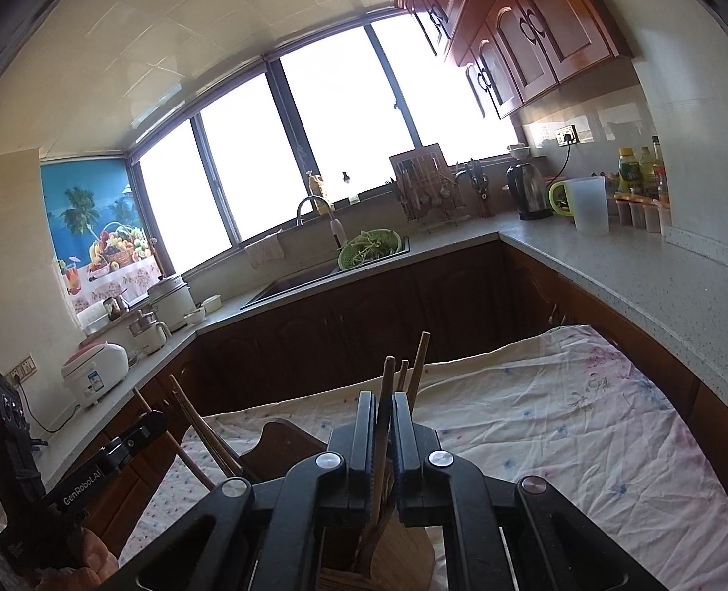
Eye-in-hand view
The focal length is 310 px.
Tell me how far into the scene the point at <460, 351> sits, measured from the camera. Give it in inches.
Around 47.9 in.
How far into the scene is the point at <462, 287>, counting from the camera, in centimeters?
Depth: 112.6 cm.
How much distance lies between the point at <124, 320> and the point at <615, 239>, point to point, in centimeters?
Approximately 220.8 cm.
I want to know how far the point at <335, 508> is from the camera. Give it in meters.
0.060 m from the camera.
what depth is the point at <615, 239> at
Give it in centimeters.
57.9 cm or so.
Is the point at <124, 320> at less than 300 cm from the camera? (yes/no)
Yes
